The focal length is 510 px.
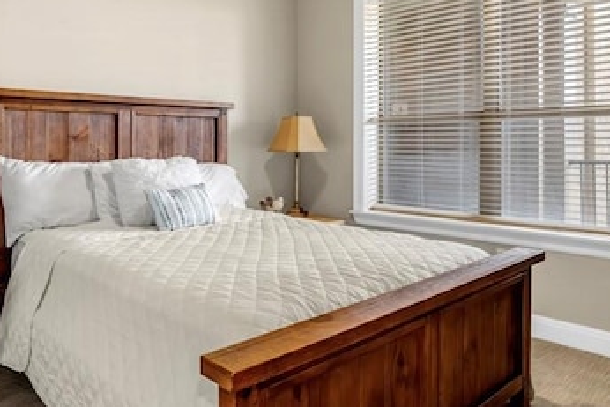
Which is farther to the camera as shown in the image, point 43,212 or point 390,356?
point 43,212

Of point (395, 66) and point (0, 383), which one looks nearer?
point (0, 383)

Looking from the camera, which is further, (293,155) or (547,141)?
(293,155)

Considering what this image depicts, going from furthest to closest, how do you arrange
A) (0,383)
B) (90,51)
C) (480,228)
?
(480,228)
(90,51)
(0,383)

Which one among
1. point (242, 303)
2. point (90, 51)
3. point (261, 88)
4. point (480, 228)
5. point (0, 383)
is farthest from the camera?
point (261, 88)

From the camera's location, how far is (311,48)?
4383 millimetres

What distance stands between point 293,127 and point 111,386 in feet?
8.59

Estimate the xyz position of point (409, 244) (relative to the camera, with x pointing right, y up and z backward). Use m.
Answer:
(0.46, -0.17, -2.43)

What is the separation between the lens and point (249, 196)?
4.21m

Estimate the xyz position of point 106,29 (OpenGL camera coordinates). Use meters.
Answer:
(-1.29, 1.14, -3.10)

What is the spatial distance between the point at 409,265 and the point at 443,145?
197 cm

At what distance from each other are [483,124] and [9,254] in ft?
10.1

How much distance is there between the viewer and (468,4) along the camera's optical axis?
141 inches

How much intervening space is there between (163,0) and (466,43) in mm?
2144

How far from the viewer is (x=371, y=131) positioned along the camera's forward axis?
418cm

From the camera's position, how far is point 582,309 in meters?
3.25

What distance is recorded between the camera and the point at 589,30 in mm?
3113

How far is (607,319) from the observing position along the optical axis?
10.4 ft

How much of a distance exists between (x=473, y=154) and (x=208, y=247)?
2219 millimetres

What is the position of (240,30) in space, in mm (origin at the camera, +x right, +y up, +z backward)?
(-527, 1407, -3994)

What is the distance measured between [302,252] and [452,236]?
74.1 inches

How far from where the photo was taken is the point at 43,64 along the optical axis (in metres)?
2.81

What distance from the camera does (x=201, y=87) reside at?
3.75 meters
